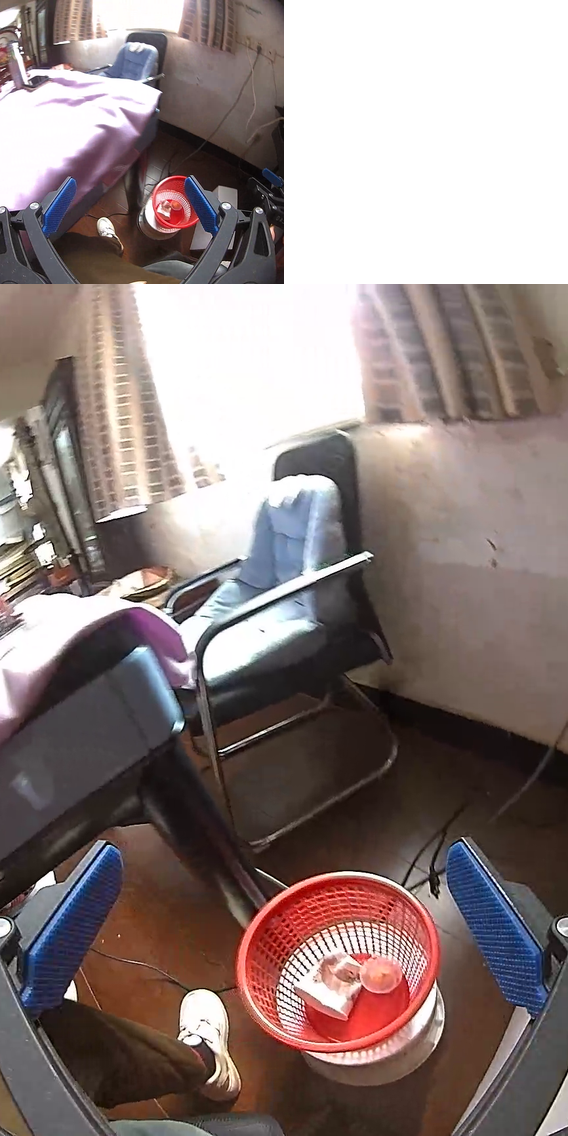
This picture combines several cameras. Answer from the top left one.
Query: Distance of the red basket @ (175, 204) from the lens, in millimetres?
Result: 535 millimetres
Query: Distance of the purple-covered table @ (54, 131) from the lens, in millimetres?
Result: 170 millimetres
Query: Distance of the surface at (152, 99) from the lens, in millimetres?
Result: 225 millimetres
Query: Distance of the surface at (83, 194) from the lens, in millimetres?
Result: 153 millimetres
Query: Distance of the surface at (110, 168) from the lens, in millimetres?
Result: 178 millimetres
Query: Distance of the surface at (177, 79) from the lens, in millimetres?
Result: 923 millimetres
